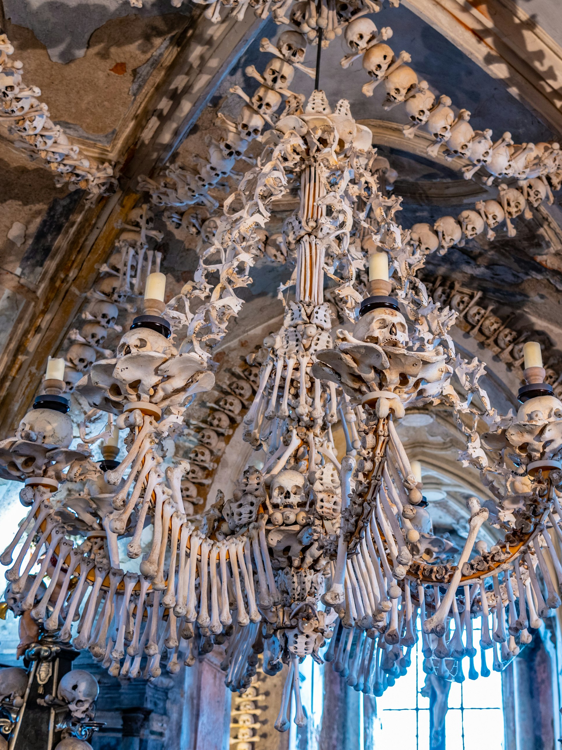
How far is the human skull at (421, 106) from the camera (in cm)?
343.2
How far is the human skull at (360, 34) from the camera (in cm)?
316.4
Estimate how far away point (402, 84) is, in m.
3.324
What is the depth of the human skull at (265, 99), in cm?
328.9
